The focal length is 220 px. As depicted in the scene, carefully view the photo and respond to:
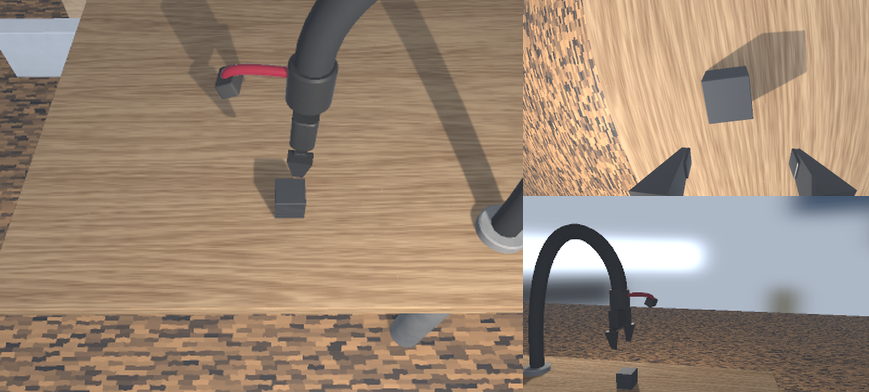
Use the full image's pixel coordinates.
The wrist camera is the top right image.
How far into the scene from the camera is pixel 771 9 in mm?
248

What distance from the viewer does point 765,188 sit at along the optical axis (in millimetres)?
345

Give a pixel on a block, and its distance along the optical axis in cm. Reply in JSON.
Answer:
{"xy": [727, 94], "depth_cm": 24.0}

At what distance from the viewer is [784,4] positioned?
0.242 metres

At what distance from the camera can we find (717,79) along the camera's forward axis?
23.6 cm

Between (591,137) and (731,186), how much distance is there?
108.9cm

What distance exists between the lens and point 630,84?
31.2 centimetres

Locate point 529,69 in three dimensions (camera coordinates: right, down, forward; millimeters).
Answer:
(-1074, -193, 1101)

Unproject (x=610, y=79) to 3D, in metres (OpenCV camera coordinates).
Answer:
(-0.132, -0.029, 0.314)

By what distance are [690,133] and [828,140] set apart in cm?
22.3

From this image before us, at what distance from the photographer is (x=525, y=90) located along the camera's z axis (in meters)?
1.160

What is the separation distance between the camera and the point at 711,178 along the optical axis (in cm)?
35.2

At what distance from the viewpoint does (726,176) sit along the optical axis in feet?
1.136
